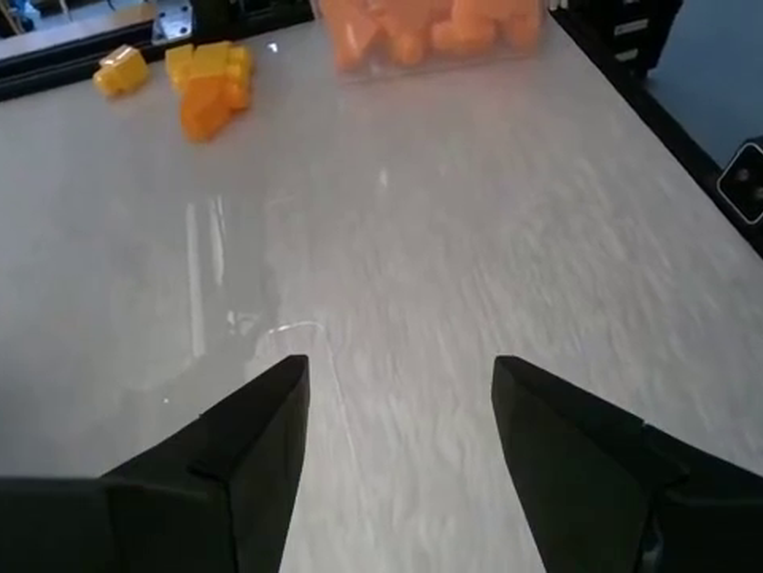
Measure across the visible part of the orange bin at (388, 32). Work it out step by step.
Physical size ≈ 20.2 cm
Opposite edges: (329, 35), (539, 35)
Size in the image = 539 − 329 = 210 px
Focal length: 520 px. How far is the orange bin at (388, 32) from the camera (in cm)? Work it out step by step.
Distance = focal length × physical size ÷ size in the image = 520 × 20.2 ÷ 210 = 50.0 cm
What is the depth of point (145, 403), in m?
0.36
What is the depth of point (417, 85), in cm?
51.1
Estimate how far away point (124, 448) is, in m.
0.34
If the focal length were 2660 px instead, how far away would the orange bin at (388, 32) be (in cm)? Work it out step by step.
Distance = focal length × physical size ÷ size in the image = 2660 × 20.2 ÷ 210 = 255.9 cm
